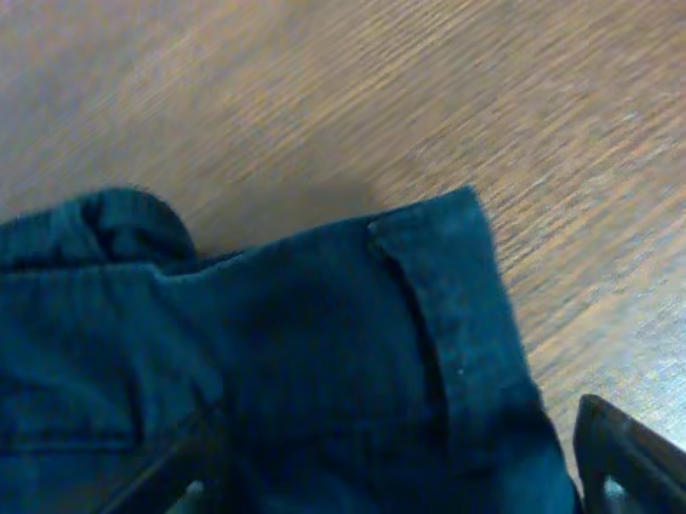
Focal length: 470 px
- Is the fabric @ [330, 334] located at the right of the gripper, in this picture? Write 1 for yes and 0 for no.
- 0
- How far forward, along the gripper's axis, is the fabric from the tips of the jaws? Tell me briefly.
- Approx. 2.5 centimeters.
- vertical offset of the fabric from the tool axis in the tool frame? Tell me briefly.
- It's 0.4 centimeters up.
